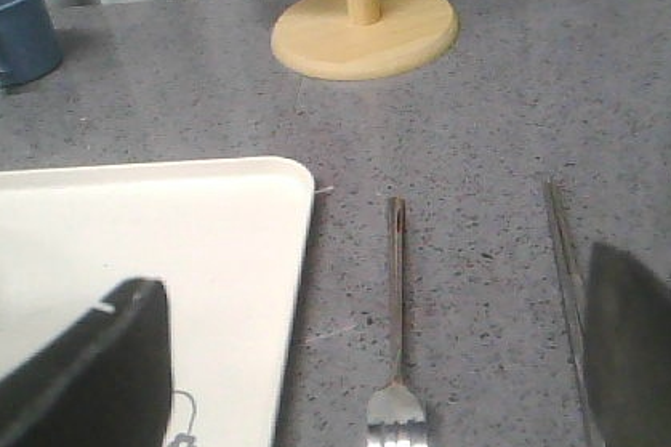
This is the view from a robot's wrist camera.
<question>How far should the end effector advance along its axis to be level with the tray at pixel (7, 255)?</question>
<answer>Approx. 0.288 metres.</answer>
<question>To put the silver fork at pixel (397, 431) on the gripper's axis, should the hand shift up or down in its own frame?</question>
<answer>Down.</answer>
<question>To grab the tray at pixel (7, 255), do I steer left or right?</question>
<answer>Left.</answer>
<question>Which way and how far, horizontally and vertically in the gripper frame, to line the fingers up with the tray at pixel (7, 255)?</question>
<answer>0.206 metres to the left, then 0.159 metres down.</answer>
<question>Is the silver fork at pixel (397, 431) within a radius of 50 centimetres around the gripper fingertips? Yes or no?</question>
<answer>Yes.</answer>
